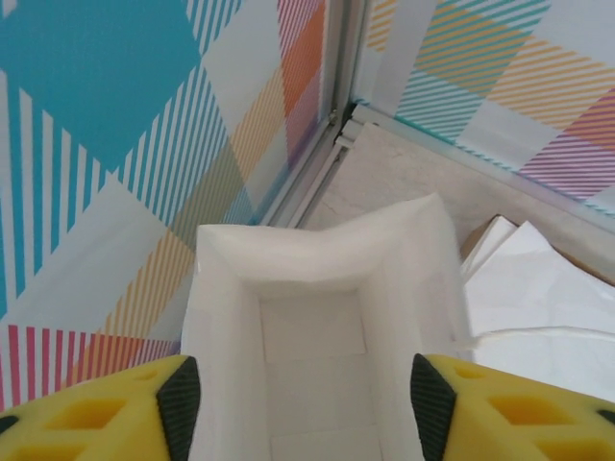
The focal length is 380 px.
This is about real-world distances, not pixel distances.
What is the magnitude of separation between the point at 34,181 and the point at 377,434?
37.1 cm

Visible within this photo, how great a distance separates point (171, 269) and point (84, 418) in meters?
0.261

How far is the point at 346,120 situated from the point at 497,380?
499mm

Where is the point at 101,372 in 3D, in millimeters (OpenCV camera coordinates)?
(-154, 108, 287)

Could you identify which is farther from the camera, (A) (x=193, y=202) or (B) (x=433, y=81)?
(B) (x=433, y=81)

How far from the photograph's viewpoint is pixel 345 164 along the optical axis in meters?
0.477

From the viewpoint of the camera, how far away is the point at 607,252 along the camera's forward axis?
1.442ft

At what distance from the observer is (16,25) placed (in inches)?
4.76

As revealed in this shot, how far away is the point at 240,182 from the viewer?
0.375m

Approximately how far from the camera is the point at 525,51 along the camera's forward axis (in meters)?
0.348

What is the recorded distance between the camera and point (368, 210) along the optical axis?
459mm

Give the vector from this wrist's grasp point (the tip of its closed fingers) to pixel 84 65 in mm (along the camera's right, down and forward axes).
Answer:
(-88, -102, 57)

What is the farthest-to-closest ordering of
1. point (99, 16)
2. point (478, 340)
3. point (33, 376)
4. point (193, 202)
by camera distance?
point (478, 340) > point (193, 202) > point (33, 376) > point (99, 16)

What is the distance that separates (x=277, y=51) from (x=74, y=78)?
0.648 feet

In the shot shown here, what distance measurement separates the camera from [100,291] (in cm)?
23.7

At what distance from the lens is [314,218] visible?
0.455 metres

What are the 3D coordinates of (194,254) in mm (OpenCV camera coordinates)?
(-100, 22, 351)

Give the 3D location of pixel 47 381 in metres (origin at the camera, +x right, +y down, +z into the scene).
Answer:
(-0.156, 0.092, 0.228)

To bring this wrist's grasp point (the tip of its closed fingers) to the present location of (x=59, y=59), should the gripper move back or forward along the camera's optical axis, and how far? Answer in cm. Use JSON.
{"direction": "forward", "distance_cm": 4.6}

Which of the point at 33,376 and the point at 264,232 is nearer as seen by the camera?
the point at 264,232

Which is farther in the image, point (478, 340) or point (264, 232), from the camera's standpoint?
point (478, 340)

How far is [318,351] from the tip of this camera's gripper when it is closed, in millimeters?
328

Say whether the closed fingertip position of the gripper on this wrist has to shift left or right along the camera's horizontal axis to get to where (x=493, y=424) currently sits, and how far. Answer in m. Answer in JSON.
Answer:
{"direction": "right", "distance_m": 0.030}

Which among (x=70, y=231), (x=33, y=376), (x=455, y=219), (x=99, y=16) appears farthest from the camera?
(x=455, y=219)

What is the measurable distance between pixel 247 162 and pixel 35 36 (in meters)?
0.243

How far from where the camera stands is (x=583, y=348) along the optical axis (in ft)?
1.134

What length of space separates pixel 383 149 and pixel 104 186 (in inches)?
14.38
